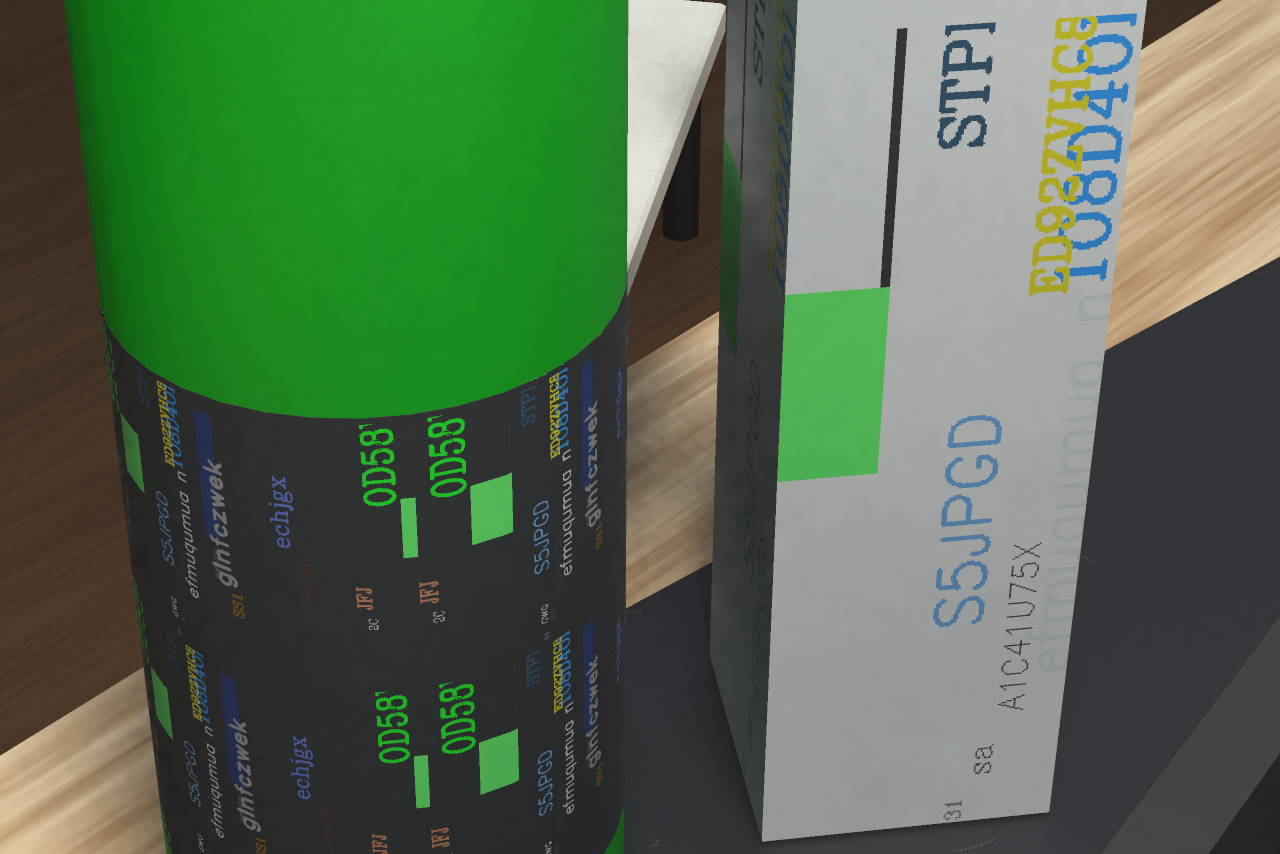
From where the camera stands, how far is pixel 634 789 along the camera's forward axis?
589 millimetres

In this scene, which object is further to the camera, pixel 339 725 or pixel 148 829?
pixel 148 829

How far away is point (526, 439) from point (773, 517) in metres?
0.099

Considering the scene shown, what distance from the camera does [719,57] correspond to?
7.890ft

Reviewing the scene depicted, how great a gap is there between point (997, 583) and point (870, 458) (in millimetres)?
43

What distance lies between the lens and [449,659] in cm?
45.8

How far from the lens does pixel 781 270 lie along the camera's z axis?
501mm

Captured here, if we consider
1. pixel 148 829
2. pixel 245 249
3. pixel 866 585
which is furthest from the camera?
pixel 148 829

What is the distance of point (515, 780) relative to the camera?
1.575 feet

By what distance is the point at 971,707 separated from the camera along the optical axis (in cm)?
56.3

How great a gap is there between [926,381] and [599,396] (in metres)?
0.085

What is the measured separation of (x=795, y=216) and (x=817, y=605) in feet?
0.290

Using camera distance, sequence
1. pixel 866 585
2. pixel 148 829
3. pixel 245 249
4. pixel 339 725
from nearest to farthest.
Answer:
pixel 245 249
pixel 339 725
pixel 866 585
pixel 148 829

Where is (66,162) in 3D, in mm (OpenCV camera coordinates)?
(-464, -214, 2242)

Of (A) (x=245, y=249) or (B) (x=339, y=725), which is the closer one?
(A) (x=245, y=249)

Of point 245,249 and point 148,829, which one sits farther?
point 148,829

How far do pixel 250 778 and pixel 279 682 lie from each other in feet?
0.082

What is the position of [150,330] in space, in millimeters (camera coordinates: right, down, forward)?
(-77, -15, 434)

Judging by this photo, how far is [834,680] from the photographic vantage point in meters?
0.553

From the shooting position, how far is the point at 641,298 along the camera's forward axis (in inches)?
81.68

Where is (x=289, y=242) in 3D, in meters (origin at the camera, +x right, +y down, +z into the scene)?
(-0.052, -0.027, 0.411)

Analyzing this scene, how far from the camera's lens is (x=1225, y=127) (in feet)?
2.753

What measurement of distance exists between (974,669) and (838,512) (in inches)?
2.04
